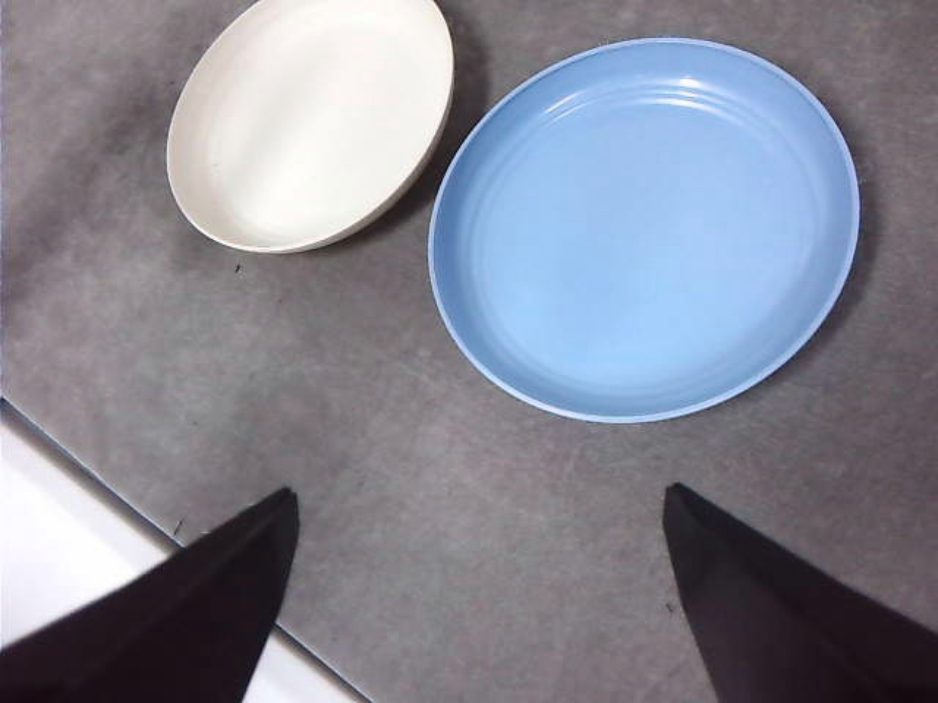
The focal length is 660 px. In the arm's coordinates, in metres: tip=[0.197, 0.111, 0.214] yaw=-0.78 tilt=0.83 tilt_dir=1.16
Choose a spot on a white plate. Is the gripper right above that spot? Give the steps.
White plate: pixel (309, 119)
Where the gripper would land: (640, 573)
Gap right in the image ≈ -0.181 m
Gap up in the image ≈ 0.275 m
Image right, in the arm's axes = (cos(yaw), sin(yaw)) = (cos(-0.78), sin(-0.78)) = (0.711, -0.703)
Image up, in the arm's axes = (-sin(yaw), cos(yaw)) = (0.703, 0.711)
Move = gap right · image right + gap up · image up = -0.181 · (0.711, -0.703) + 0.275 · (0.703, 0.711) = (0.065, 0.323) m
Goal = tip + move = (0.197, 0.111) + (0.065, 0.323) = (0.262, 0.434) m
Length of the move = √(0.065² + 0.323²) = 0.329 m
Lined up (within 0.02 m)? 0.329 ≥ 0.02, so no
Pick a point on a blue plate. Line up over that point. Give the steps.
Blue plate: pixel (645, 226)
Where the gripper would land: (640, 573)
Gap right in the image ≈ 0.018 m
Gap up in the image ≈ 0.165 m
Image right, in the arm's axes = (cos(yaw), sin(yaw)) = (cos(-0.78), sin(-0.78)) = (0.711, -0.703)
Image up, in the arm's axes = (-sin(yaw), cos(yaw)) = (0.703, 0.711)
Move = gap right · image right + gap up · image up = 0.018 · (0.711, -0.703) + 0.165 · (0.703, 0.711) = (0.129, 0.105) m
Goal = tip + move = (0.197, 0.111) + (0.129, 0.105) = (0.326, 0.216) m
Length of the move = √(0.129² + 0.105²) = 0.166 m
Already lined up (within 0.02 m)? 0.166 ≥ 0.02, so no
